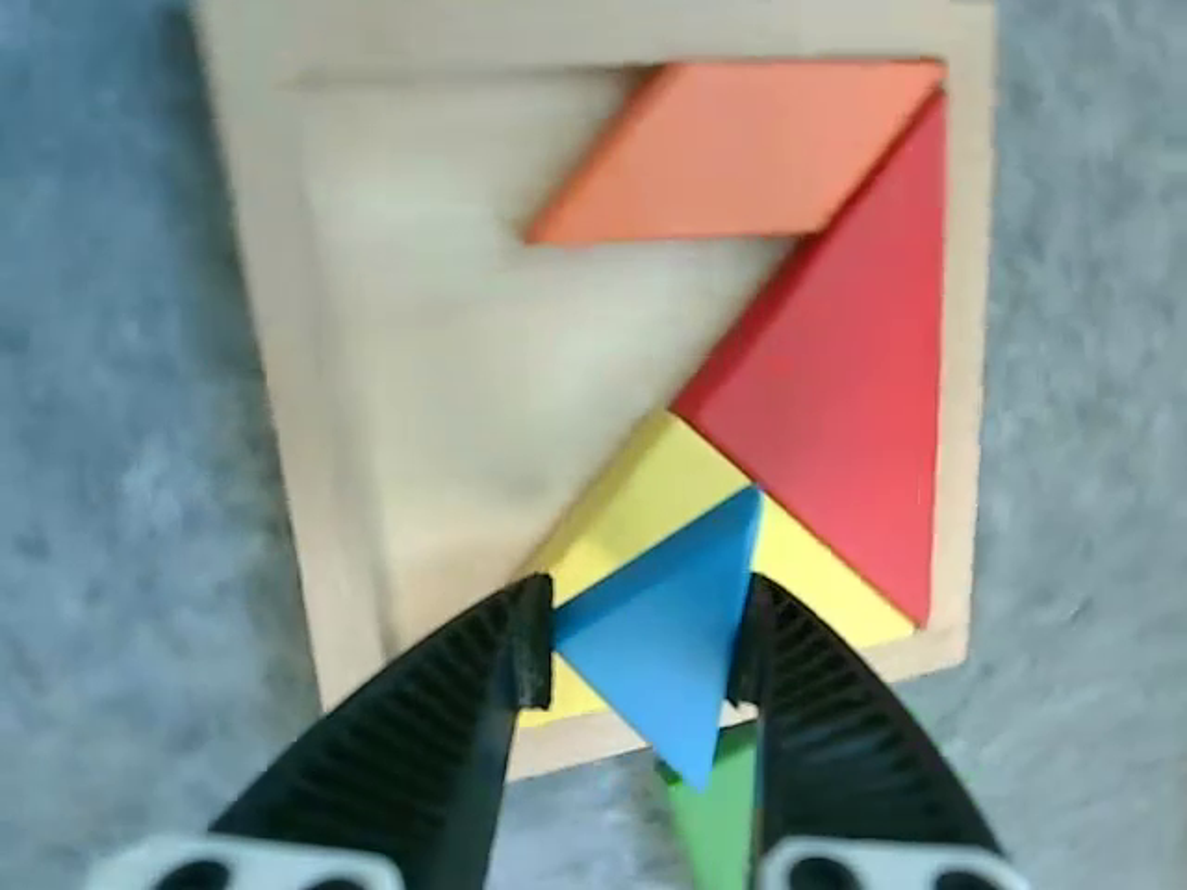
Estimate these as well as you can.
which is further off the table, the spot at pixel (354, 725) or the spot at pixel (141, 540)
the spot at pixel (354, 725)

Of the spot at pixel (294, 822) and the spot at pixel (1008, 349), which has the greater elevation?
the spot at pixel (294, 822)

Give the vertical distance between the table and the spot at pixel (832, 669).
0.05m

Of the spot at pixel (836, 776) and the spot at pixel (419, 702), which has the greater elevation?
the spot at pixel (836, 776)

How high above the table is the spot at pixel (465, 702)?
0.05m

